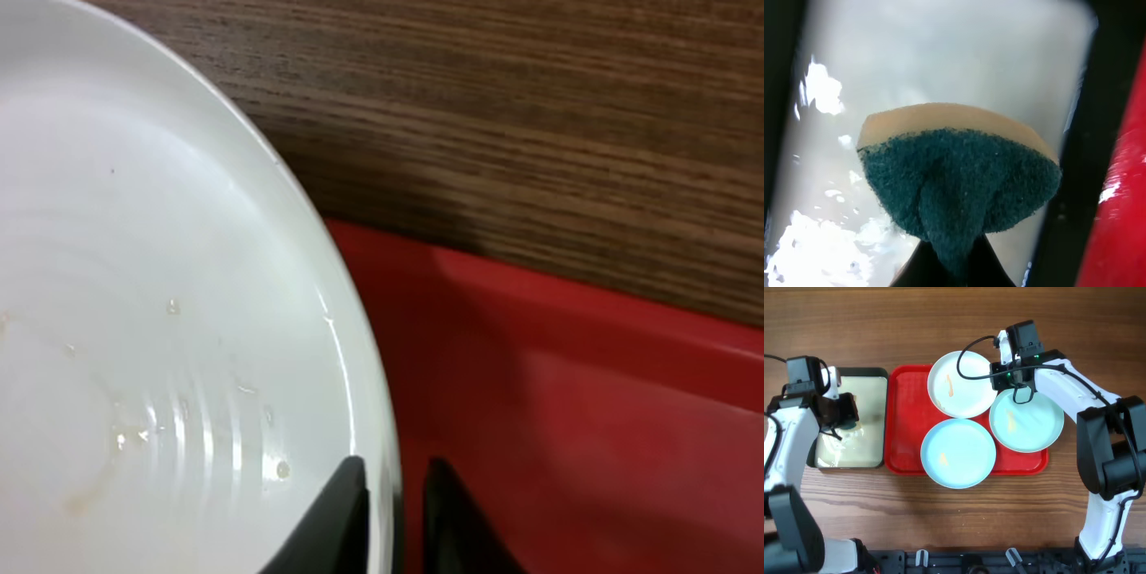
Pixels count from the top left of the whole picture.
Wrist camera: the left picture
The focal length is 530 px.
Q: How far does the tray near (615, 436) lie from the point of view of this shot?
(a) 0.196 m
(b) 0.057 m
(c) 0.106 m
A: c
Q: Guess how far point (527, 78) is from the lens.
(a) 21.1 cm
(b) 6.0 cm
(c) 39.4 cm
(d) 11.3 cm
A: d
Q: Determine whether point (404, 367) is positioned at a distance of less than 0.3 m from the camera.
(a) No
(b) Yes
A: b
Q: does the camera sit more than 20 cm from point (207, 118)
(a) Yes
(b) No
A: b
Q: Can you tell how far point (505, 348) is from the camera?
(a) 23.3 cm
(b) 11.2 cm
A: b
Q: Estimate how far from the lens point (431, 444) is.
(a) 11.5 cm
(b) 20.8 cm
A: a
